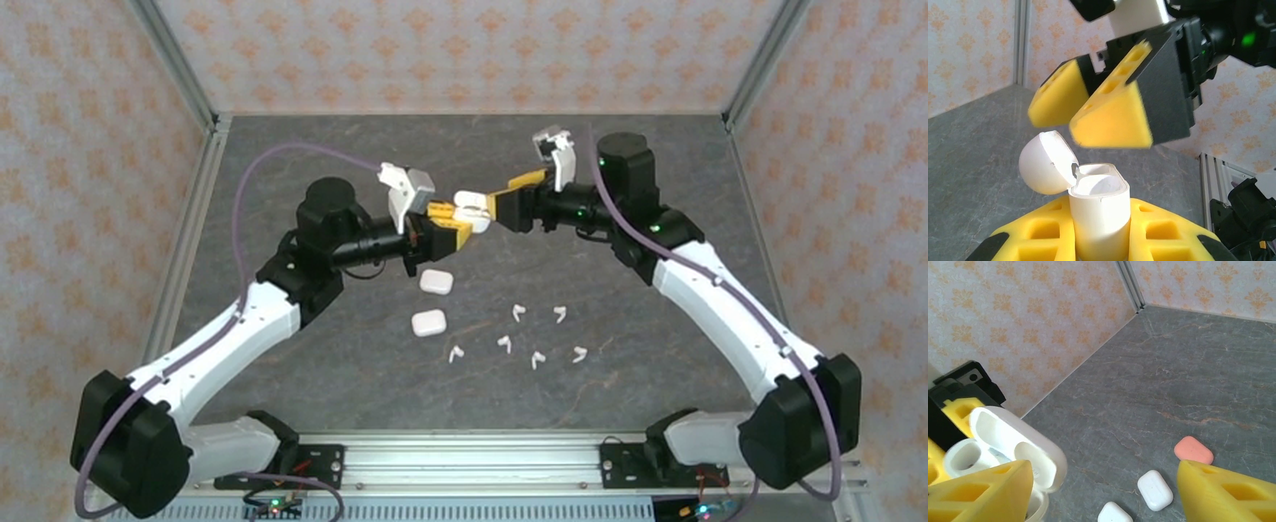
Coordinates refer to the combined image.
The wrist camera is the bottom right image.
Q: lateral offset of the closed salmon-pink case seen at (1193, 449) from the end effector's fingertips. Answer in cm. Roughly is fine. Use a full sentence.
The left/right gap between the gripper fingers and the closed salmon-pink case seen at (1193, 449) measures 15 centimetres to the right.
